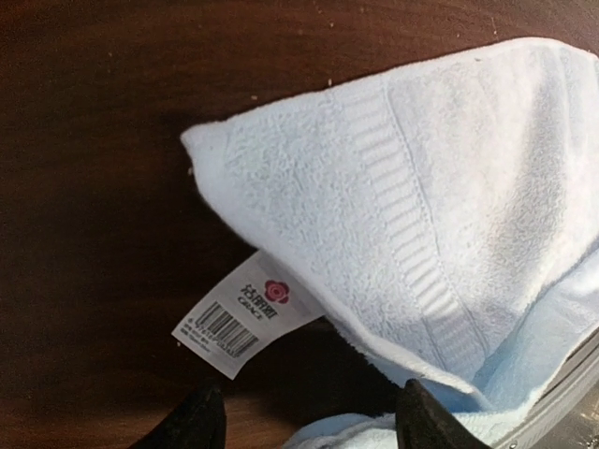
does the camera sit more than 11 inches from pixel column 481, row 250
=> no
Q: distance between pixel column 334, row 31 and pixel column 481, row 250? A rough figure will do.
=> 5 inches
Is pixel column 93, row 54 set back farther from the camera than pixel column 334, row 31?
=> no
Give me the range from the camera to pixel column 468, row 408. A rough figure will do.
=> 5 inches
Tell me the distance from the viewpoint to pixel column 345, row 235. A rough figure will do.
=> 5 inches
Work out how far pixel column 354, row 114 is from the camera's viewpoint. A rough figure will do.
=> 4 inches
